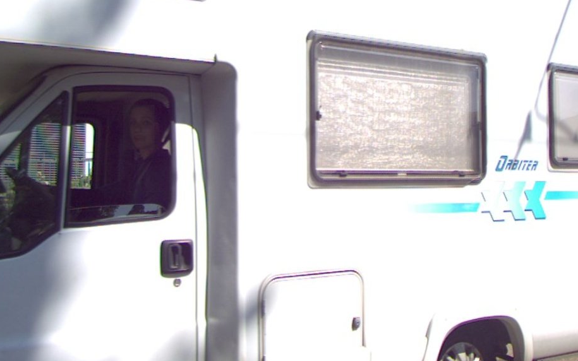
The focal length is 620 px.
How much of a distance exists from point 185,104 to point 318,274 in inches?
42.0

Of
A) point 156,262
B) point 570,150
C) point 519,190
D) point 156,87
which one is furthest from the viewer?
point 570,150

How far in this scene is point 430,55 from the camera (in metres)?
3.56

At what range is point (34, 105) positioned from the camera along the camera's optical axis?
4131 mm

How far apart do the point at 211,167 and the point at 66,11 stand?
197 cm

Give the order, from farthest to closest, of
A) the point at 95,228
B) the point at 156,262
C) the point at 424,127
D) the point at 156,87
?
1. the point at 424,127
2. the point at 156,87
3. the point at 156,262
4. the point at 95,228

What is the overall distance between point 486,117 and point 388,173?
34.9 inches

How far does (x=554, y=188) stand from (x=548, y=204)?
0.12 meters

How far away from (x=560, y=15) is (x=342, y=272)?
7.62 ft

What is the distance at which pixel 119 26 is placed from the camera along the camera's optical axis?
2723 millimetres

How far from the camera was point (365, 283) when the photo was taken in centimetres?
331

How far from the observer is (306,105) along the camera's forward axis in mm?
3276

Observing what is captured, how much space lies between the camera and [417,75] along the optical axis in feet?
11.8

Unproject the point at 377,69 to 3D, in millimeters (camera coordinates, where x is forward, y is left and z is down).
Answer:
(3379, -484, -584)

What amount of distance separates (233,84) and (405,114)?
3.34 ft

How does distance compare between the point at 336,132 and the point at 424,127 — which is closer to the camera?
the point at 336,132

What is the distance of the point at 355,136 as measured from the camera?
3.32 meters

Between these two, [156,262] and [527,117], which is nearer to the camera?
[156,262]

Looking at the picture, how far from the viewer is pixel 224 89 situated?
125 inches

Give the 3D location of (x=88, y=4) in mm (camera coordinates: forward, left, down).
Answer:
(2662, 846, -715)

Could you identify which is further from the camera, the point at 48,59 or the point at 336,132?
the point at 336,132

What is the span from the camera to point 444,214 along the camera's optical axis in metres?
3.62

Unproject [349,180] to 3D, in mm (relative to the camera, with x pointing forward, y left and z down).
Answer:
(3303, -324, -2)
